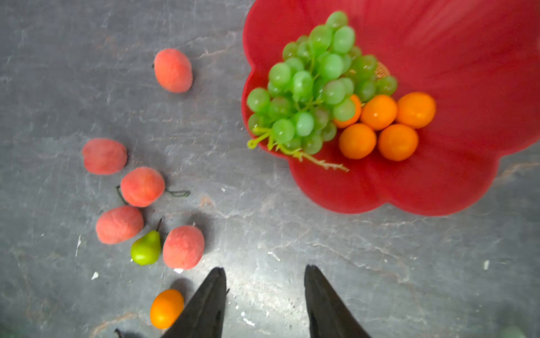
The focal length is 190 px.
Question: How far is the bowl located at [444, 163] beyond where the jaws currently end, along the gripper axis? [inches]
Answer: 3.3

Question: sideways and vertical correction to aim the gripper at the bowl located at [444, 163]? [inches] Use signs: + is left and down.
Answer: -6.2, -0.7

